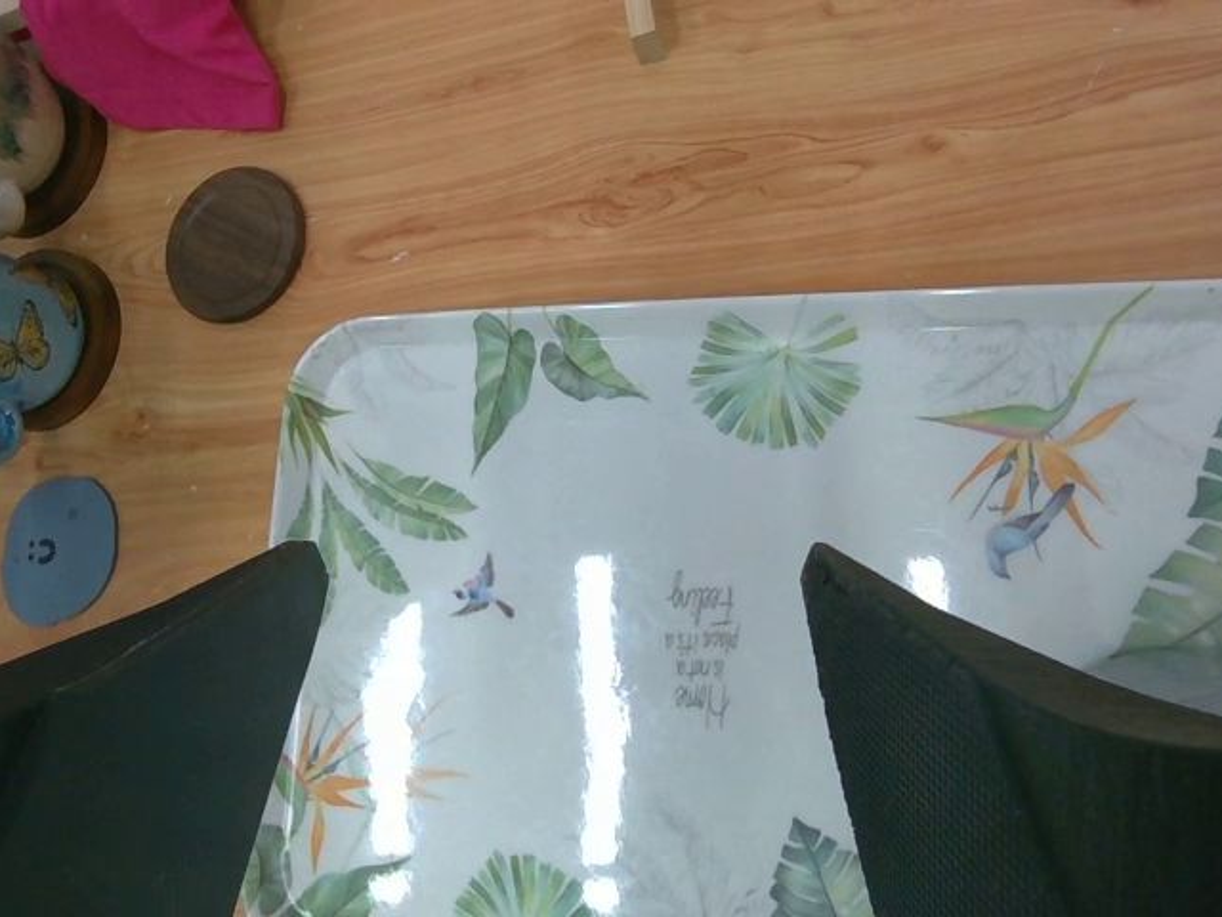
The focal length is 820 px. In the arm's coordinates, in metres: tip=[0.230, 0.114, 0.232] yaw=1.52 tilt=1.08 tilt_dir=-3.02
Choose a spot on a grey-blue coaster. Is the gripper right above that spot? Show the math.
Grey-blue coaster: pixel (62, 524)
Going straight down, the gripper lands at: (729, 590)
Gap right in the picture ≈ -0.378 m
Gap up in the picture ≈ 0.038 m
Picture right, in the arm's axes = (cos(yaw), sin(yaw)) = (cos(1.52), sin(1.52)) = (0.051, 0.999)
Picture up, in the arm's axes = (-sin(yaw), cos(yaw)) = (-0.999, 0.051)
Move = gap right × picture right + gap up × picture up = -0.378 × (0.051, 0.999) + 0.038 × (-0.999, 0.051) = (-0.057, -0.376) m
New position = tip + move = (0.230, 0.114) + (-0.057, -0.376) = (0.173, -0.262) m
Distance to move = √((-0.057)² + (-0.376)²) = 0.380 m
Lined up (within 0.02 m)? 0.380 ≥ 0.02, so no
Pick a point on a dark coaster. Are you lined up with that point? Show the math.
Dark coaster: pixel (237, 239)
Going straight down, the gripper lands at: (729, 590)
Gap right in the picture ≈ -0.263 m
Gap up in the picture ≈ 0.192 m
Picture right, in the arm's axes = (cos(yaw), sin(yaw)) = (cos(1.52), sin(1.52)) = (0.051, 0.999)
Picture up, in the arm's axes = (-sin(yaw), cos(yaw)) = (-0.999, 0.051)
Move = gap right × picture right + gap up × picture up = -0.263 × (0.051, 0.999) + 0.192 × (-0.999, 0.051) = (-0.205, -0.253) m
New position = tip + move = (0.230, 0.114) + (-0.205, -0.253) = (0.025, -0.139) m
Distance to move = √((-0.205)² + (-0.253)²) = 0.326 m
Lined up (within 0.02 m)? 0.326 ≥ 0.02, so no
